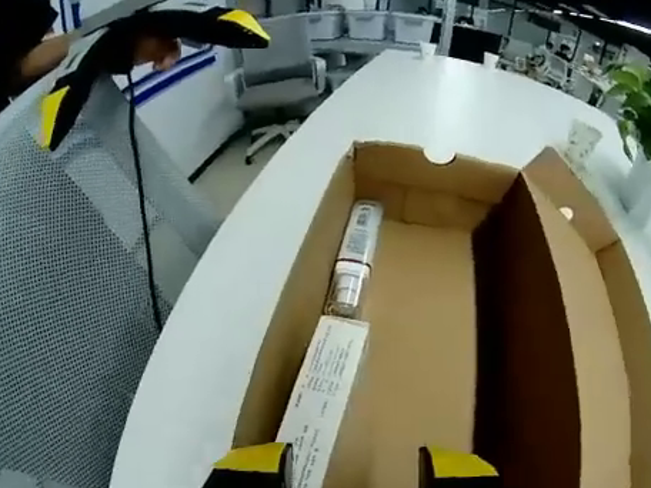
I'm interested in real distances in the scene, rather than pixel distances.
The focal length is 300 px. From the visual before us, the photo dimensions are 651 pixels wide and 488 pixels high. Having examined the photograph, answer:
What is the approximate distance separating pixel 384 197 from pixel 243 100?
178.9cm

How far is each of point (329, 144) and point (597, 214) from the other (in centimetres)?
36.8

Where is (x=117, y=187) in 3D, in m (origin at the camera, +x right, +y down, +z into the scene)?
(-0.202, -0.066, 0.242)

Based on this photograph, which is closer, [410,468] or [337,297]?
[410,468]

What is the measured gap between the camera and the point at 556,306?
0.135 meters

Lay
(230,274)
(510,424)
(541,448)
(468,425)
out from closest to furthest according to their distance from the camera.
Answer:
(541,448) → (510,424) → (468,425) → (230,274)

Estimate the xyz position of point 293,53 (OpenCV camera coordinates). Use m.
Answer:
(-0.248, -1.318, 1.757)

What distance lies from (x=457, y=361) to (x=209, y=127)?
2.206 meters

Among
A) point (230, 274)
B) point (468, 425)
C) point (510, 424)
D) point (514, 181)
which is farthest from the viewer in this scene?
point (230, 274)

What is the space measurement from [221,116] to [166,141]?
566mm

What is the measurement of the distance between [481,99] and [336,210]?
0.685 m

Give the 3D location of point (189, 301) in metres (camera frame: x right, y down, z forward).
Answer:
(-0.129, 0.049, 0.259)

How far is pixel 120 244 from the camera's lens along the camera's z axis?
241mm

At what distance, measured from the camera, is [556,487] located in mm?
73

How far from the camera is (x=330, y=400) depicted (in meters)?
0.124

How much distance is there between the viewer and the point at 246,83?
1.861 meters

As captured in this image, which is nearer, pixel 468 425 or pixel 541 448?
pixel 541 448

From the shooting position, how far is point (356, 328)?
0.153 m

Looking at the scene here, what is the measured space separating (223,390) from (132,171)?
8.89 inches

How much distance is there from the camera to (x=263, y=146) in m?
2.066

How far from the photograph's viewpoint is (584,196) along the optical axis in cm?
21.6

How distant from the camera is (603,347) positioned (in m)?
0.136

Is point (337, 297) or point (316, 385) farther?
point (337, 297)
